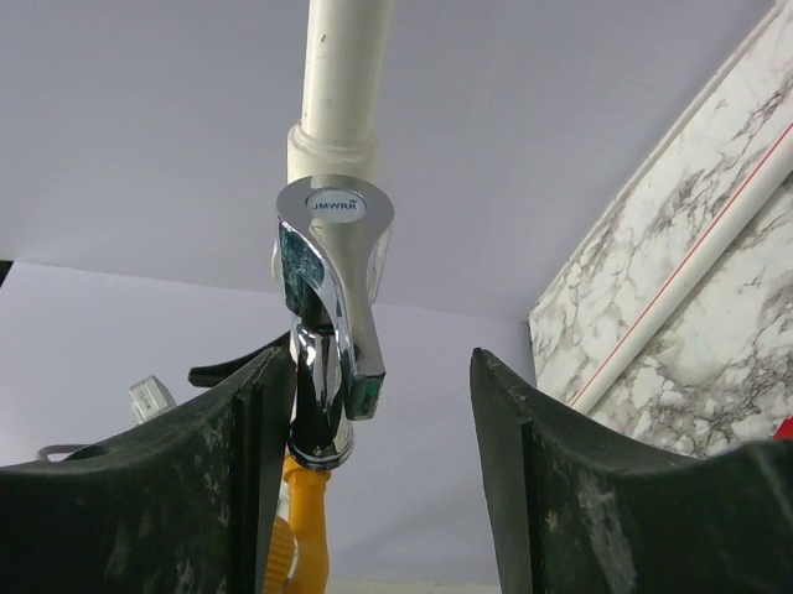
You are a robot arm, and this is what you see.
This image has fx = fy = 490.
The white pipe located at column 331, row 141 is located 7.7cm from the end effector's fingertips.
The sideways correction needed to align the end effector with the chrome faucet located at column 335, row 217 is 1.0cm left.
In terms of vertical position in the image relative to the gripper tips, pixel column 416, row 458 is further down.
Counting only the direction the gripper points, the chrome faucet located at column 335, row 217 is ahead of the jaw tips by 1.2cm.
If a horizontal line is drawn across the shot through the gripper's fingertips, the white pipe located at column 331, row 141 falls above it.
